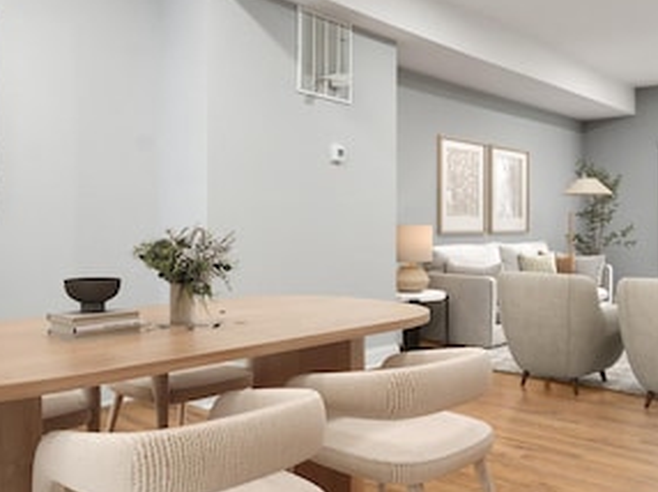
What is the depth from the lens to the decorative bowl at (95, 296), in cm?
200.2
